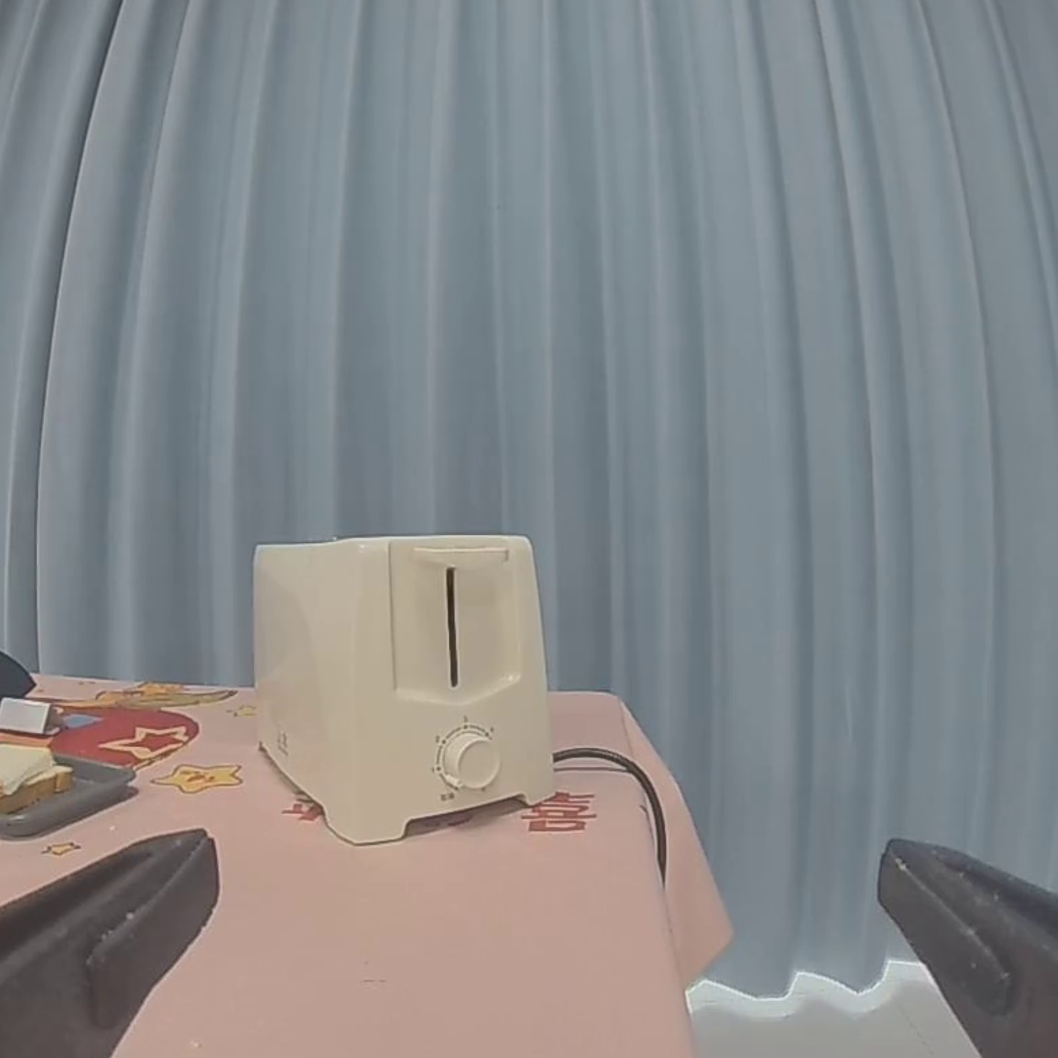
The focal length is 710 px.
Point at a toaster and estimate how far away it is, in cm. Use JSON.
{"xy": [395, 649], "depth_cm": 36.3}
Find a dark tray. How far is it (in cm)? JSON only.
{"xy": [94, 780], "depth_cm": 40.0}
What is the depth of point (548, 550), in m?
1.230
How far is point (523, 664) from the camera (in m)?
0.408
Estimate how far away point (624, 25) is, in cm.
130.5
